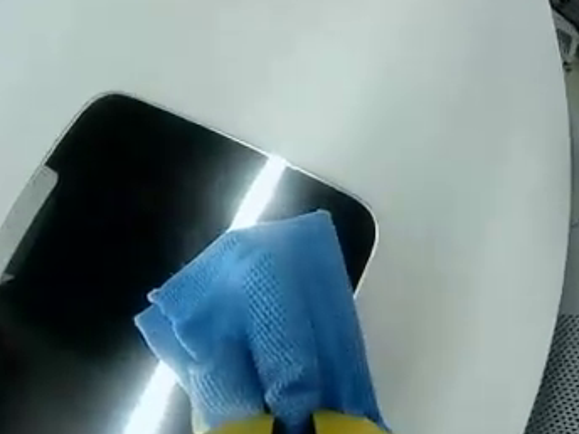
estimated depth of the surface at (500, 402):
5.4 inches
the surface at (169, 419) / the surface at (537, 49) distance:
15.2 inches
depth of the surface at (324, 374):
4.2 inches
